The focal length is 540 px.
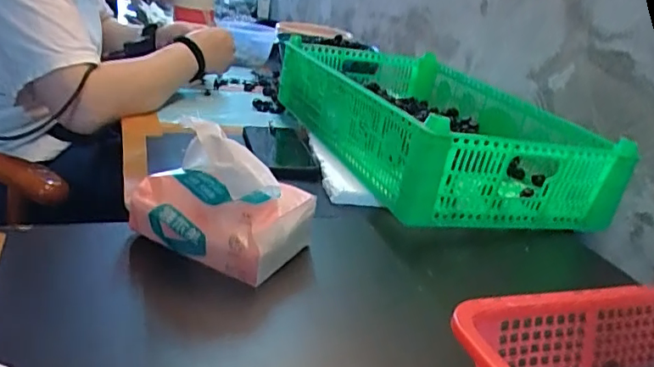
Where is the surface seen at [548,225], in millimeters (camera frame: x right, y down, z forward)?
(257, 49, 629)

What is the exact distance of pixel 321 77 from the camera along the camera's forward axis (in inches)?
30.71

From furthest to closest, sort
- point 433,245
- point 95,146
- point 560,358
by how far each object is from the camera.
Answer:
point 95,146, point 433,245, point 560,358

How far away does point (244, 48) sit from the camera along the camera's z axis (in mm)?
1235

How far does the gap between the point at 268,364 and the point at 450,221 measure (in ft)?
0.943

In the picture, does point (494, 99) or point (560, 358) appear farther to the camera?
point (494, 99)

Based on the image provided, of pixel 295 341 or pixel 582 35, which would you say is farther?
pixel 582 35

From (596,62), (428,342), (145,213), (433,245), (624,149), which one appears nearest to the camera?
(428,342)

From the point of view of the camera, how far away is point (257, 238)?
16.55 inches

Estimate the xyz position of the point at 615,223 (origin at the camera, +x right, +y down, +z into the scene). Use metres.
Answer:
(0.370, 0.051, 0.696)

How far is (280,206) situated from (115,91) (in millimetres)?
438

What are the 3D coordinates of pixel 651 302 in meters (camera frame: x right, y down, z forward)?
(0.225, 0.082, 0.375)

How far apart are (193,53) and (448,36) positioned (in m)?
0.486

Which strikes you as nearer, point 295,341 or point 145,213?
point 295,341

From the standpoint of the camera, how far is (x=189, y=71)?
87.3 cm

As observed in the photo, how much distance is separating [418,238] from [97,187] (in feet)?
2.323

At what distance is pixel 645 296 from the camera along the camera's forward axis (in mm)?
372

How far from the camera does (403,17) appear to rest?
1234 millimetres

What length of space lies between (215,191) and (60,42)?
1.232ft

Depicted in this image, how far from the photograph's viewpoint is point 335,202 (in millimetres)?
605

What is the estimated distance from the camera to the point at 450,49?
1.036 metres

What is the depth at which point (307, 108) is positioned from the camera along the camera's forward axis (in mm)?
842

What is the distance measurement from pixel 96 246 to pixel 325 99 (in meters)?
0.414
